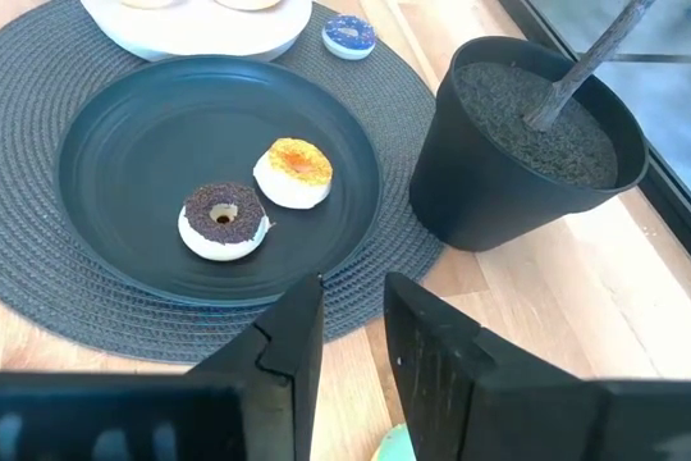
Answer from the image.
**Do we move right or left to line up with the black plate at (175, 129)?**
left

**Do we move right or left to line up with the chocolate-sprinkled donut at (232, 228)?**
left

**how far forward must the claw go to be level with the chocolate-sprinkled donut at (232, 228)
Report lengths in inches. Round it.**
~5 inches

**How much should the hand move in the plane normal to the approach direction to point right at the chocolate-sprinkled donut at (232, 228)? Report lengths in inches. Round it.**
2 inches left / 1 inch down

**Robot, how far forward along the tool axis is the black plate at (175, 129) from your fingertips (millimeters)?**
~197 millimeters

